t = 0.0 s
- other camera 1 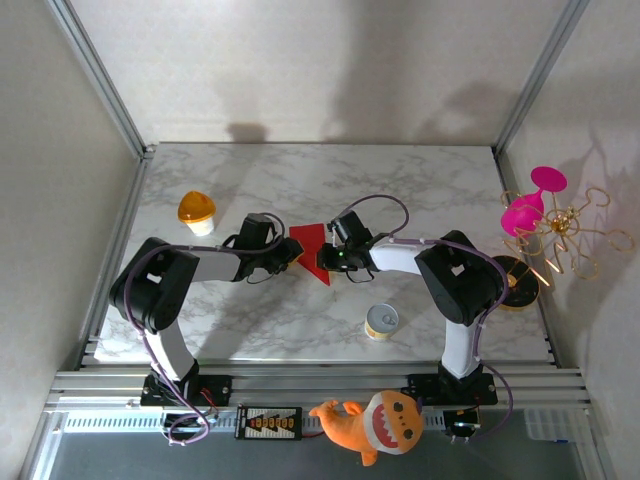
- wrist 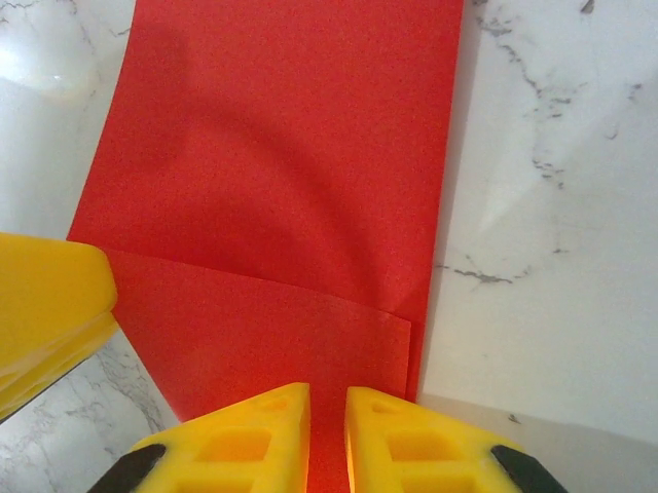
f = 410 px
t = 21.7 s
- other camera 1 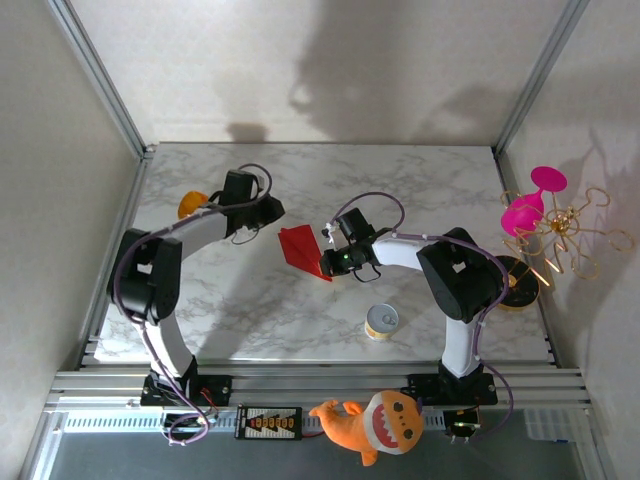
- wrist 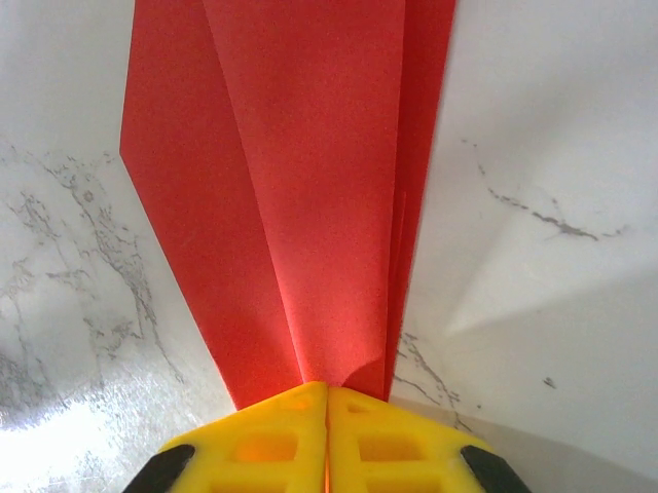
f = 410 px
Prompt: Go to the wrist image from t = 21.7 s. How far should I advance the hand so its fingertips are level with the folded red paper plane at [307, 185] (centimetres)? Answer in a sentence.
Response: The approach-axis offset between the TCP and the folded red paper plane at [307, 185] is 2 centimeters.

